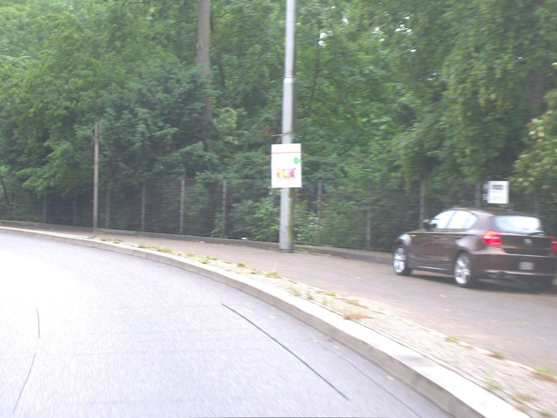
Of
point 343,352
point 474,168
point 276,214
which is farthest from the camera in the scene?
point 276,214

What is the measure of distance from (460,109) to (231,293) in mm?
12793

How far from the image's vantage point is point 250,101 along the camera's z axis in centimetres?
4888

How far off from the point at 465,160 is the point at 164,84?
15613 mm

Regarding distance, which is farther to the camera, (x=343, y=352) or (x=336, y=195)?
(x=336, y=195)

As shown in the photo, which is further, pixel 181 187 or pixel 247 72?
pixel 247 72

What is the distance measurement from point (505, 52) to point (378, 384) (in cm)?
1736

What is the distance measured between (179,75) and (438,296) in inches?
1039

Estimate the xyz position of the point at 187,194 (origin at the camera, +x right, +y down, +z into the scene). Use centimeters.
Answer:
(-323, -51, 4213)

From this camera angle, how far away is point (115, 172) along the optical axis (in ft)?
161

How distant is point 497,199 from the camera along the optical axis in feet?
89.5

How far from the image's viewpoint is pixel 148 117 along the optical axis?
1635 inches

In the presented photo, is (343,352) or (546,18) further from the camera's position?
(546,18)

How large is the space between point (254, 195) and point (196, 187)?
160 inches

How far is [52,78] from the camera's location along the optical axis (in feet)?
146

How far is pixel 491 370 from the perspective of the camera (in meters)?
9.10

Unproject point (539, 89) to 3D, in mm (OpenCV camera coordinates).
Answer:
(6624, -3004, 30220)

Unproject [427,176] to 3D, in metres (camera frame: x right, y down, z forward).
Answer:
(3.75, -0.82, 30.06)

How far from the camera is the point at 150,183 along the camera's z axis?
42564 mm

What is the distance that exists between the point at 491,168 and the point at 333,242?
8191 mm

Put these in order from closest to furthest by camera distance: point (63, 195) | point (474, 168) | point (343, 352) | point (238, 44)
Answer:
point (343, 352)
point (474, 168)
point (63, 195)
point (238, 44)

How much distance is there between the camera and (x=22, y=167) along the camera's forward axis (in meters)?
50.7

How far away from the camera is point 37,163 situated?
49.3m
